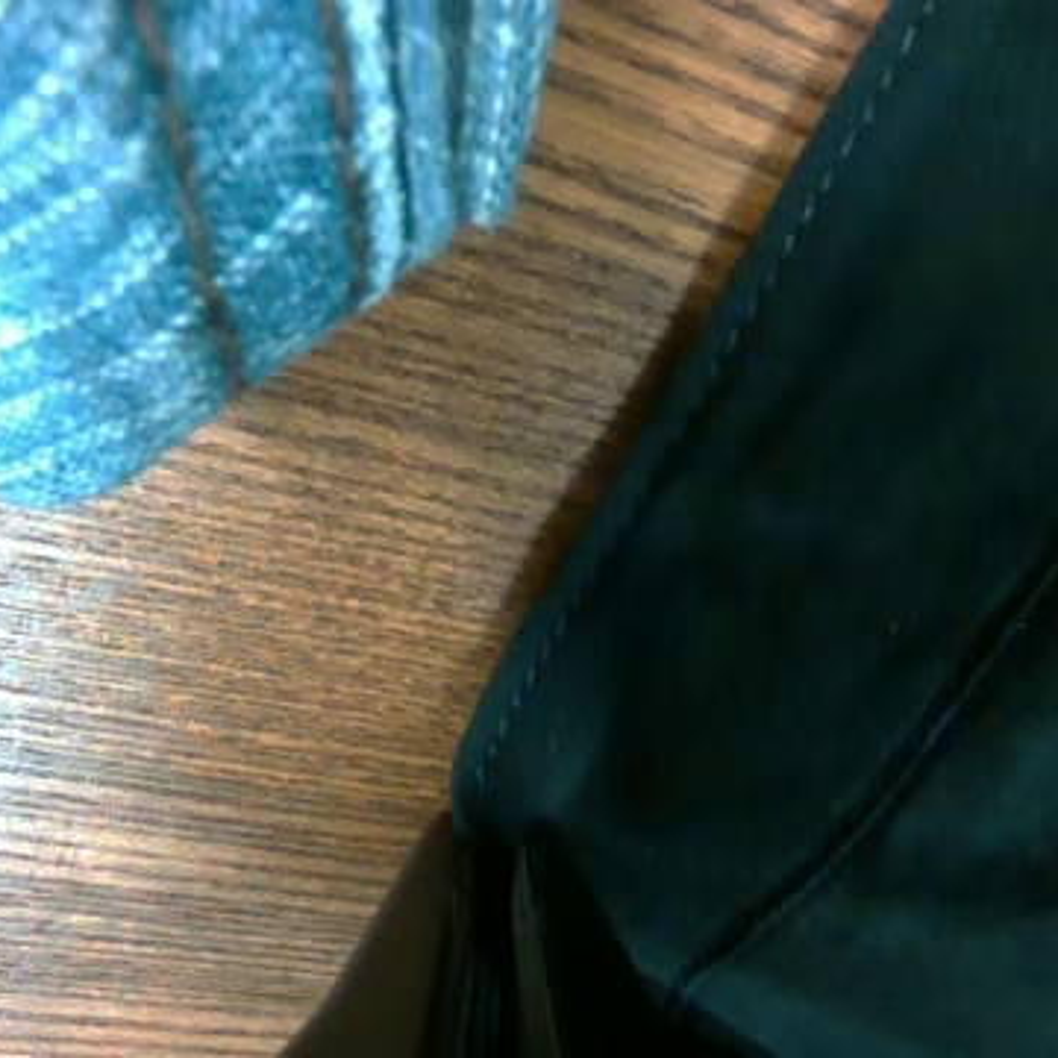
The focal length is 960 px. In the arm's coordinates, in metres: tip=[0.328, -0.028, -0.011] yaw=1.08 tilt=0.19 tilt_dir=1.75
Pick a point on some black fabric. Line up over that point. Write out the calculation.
Black fabric: pixel (959, 724)
Where the gripper would land: (489, 853)
Gap right in the picture ≈ 0.049 m
Gap up in the picture ≈ 0.012 m
Picture right, in the arm's axes = (cos(yaw), sin(yaw)) = (cos(1.08), sin(1.08)) = (0.471, 0.882)
Picture up, in the arm's axes = (-sin(yaw), cos(yaw)) = (-0.882, 0.471)
Move = gap right * picture right + gap up * picture up = 0.049 * (0.471, 0.882) + 0.012 * (-0.882, 0.471) = (0.012, 0.049) m
Target = tip + move = (0.328, -0.028) + (0.012, 0.049) = (0.340, 0.021) m
Distance to move = sqrt(0.012^2 + 0.049^2) = 0.050 m
Already lined up (within 0.02 m)? 0.050 >= 0.02, so no
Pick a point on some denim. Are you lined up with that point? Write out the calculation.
Denim: pixel (98, 189)
Where the gripper would land: (489, 853)
Gap right in the picture ≈ -0.021 m
Gap up in the picture ≈ 0.064 m
Picture right, in the arm's axes = (cos(yaw), sin(yaw)) = (cos(1.08), sin(1.08)) = (0.471, 0.882)
Picture up, in the arm's axes = (-sin(yaw), cos(yaw)) = (-0.882, 0.471)
Move = gap right * picture right + gap up * picture up = -0.021 * (0.471, 0.882) + 0.064 * (-0.882, 0.471) = (-0.066, 0.012) m
Target = tip + move = (0.328, -0.028) + (-0.066, 0.012) = (0.262, -0.016) m
Distance to move = sqrt((-0.066)^2 + 0.012^2) = 0.067 m
Lined up (within 0.02 m)? 0.067 >= 0.02, so no
